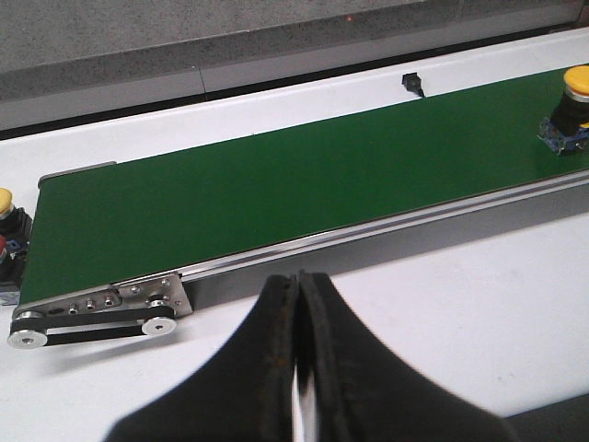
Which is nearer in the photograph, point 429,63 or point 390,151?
point 390,151

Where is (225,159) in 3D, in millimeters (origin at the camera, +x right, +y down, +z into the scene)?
(-72, -42, 461)

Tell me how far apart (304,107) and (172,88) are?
0.606ft

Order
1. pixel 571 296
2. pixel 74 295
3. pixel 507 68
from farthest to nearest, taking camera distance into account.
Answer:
pixel 507 68, pixel 571 296, pixel 74 295

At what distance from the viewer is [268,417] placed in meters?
0.058

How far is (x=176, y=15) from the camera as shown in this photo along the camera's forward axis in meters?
0.580

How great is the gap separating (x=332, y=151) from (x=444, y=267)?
158 mm

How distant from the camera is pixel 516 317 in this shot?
40.1 cm

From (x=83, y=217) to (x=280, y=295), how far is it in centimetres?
37.2

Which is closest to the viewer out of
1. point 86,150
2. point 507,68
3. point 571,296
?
point 571,296

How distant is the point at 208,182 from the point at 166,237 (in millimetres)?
71

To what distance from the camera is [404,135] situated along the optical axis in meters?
0.463

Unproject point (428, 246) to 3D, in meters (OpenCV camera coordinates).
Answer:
(0.135, 0.046, 0.458)

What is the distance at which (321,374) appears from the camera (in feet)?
0.238

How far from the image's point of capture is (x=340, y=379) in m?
0.068

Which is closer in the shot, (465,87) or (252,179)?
(252,179)

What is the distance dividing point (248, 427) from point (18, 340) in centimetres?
36.7

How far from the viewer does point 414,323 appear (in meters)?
0.403

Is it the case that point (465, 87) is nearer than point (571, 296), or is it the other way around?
point (571, 296)

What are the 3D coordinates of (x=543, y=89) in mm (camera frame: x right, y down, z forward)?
(268, -120, 492)

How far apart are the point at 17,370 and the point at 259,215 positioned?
252mm

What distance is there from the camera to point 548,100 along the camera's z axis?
1.559 feet

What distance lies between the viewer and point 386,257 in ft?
1.485
